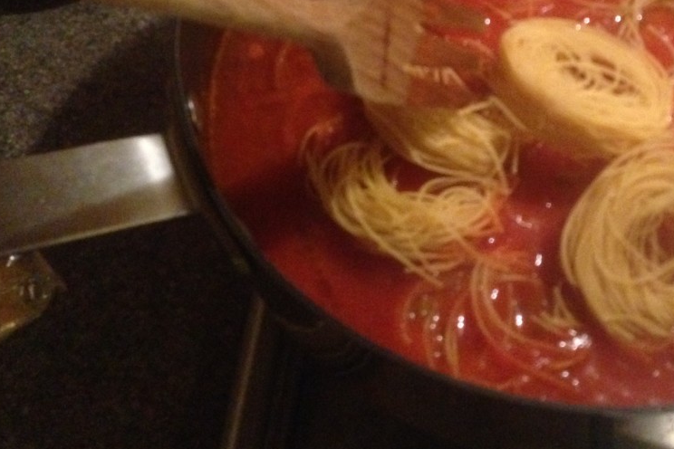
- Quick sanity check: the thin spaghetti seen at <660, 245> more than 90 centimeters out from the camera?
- No.
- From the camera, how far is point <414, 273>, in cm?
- About 46.9 centimeters.
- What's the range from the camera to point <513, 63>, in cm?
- About 48.3 centimeters.
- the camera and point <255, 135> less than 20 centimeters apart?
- No.
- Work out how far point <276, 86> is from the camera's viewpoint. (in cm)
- About 50.6 centimeters.
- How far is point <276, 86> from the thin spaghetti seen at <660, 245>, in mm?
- About 134 millimeters.
